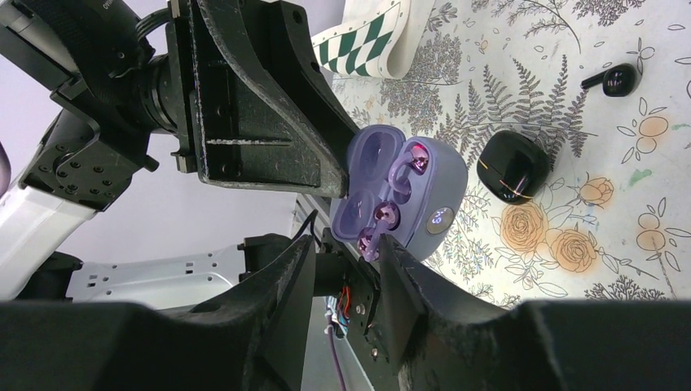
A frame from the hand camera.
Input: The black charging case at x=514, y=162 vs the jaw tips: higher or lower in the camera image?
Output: Higher.
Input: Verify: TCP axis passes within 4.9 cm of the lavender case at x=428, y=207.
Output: Yes.
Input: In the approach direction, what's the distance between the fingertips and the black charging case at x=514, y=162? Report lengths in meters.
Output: 0.092
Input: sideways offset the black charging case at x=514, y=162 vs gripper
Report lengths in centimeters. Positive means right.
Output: +11.4
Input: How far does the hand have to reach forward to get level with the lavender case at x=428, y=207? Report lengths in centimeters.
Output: 1.3
